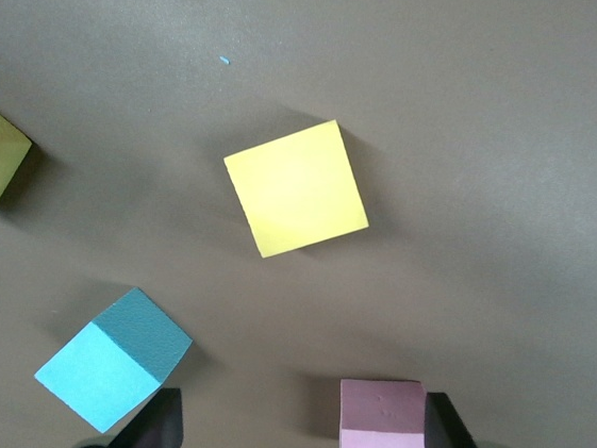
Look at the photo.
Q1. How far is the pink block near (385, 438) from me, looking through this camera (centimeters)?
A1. 26.9 cm

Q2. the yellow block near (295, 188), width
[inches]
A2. 2.5 in

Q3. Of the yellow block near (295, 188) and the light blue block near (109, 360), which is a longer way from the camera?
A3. the light blue block

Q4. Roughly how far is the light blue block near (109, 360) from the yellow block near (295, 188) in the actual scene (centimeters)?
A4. 16.3 cm

